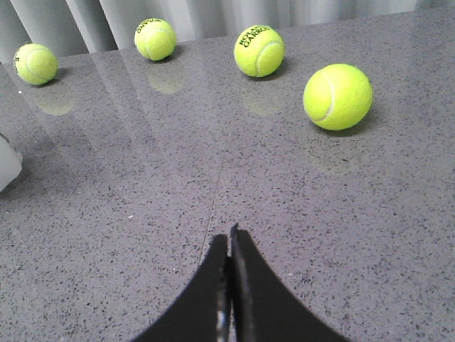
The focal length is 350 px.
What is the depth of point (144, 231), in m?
0.32
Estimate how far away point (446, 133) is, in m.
0.34
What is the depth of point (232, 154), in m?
0.37
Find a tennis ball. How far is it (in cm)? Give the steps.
Position in the image: (259, 45)
Edges: (247, 74), (270, 28)
Span in the image = sqrt((270 - 247)^2 + (74 - 28)^2) = 51 px
True span: about 6.6 cm
Distance from the camera = focal length * true span / span in the image = 350 * 6.6 / 51 = 45.3 cm
